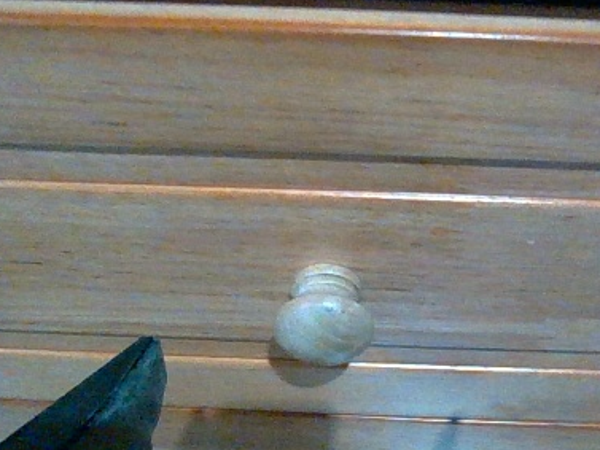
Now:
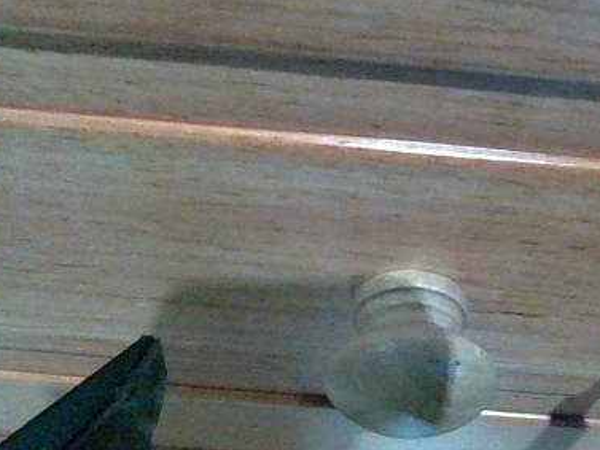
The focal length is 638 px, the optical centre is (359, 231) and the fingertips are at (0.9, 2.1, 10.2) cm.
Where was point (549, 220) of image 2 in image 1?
[394, 229]
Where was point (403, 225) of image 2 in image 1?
[312, 236]
